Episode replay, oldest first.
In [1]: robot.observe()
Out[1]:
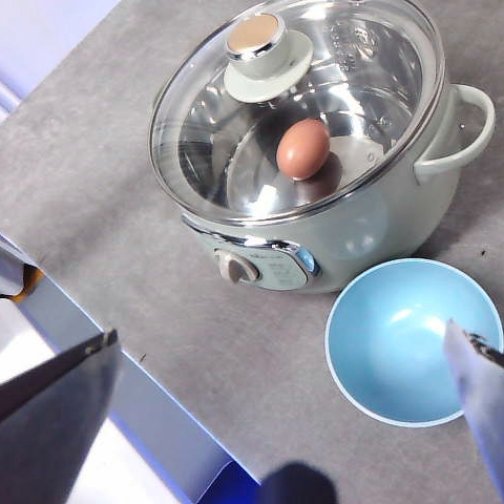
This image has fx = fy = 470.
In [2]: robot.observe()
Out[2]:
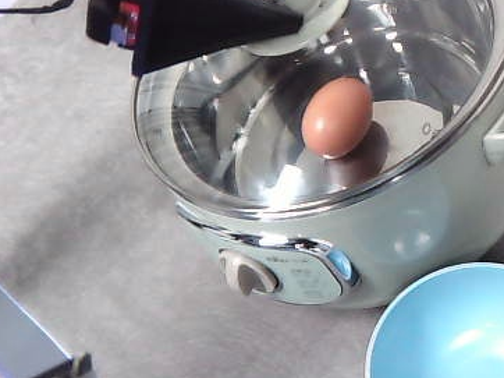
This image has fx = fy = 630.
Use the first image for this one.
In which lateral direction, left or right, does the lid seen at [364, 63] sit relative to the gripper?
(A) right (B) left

A

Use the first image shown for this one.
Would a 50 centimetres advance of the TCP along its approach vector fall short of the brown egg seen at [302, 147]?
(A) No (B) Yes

A

